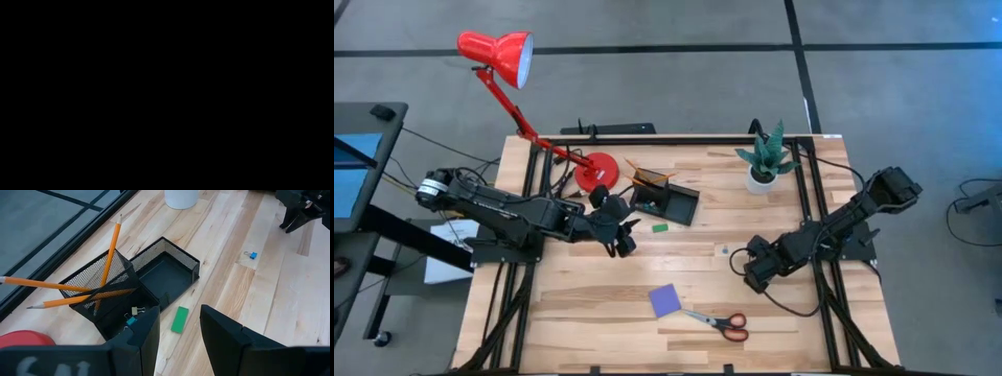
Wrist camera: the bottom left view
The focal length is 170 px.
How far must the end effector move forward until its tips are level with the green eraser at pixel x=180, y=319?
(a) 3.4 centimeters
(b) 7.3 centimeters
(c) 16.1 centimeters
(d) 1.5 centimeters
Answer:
c
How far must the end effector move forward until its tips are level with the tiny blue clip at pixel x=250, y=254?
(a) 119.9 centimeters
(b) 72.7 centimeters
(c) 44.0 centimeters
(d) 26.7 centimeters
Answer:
d
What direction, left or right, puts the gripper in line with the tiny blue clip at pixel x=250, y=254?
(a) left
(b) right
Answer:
b
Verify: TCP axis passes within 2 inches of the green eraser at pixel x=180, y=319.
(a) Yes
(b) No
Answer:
b
